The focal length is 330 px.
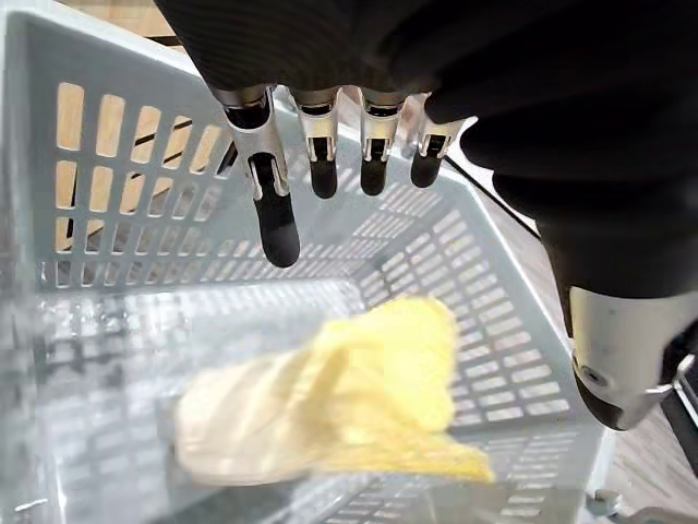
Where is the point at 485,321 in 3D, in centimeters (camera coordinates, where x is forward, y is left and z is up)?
(35.1, -13.6, -5.3)

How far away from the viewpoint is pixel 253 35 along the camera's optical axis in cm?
6.7

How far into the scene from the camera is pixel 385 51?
0.061 m

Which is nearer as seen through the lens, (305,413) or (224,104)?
(224,104)

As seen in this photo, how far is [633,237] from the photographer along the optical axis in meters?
0.088

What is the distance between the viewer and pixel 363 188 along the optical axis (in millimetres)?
183

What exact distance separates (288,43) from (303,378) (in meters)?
0.232

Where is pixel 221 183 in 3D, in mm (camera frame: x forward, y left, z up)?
(230, 95, 61)

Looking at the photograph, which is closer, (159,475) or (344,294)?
(159,475)

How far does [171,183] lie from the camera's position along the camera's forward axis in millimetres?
216

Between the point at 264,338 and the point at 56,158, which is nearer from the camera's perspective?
the point at 56,158

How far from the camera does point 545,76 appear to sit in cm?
5.7

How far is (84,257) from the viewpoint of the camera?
9.44 inches

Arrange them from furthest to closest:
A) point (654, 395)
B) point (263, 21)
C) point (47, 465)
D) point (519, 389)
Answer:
point (519, 389) → point (47, 465) → point (654, 395) → point (263, 21)

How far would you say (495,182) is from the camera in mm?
102

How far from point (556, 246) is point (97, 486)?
1.031 feet

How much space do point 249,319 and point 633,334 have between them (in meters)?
0.302

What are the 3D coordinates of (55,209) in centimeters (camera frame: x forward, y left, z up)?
(19.8, 18.3, 3.8)

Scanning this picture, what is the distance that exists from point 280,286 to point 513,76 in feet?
1.107

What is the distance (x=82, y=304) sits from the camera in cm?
26.4

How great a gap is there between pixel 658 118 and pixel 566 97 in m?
0.016

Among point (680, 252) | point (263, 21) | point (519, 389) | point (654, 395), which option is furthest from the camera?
point (519, 389)
